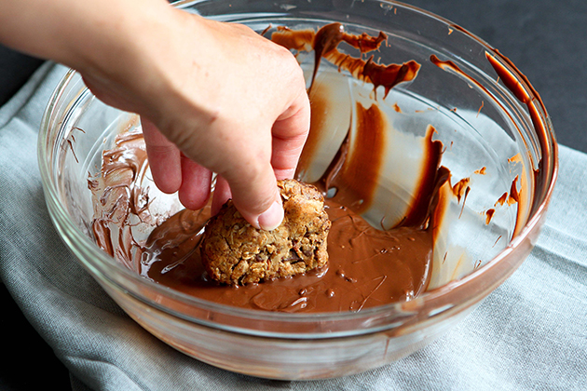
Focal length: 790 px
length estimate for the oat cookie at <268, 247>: 6 centimeters
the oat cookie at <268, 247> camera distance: 36 centimeters
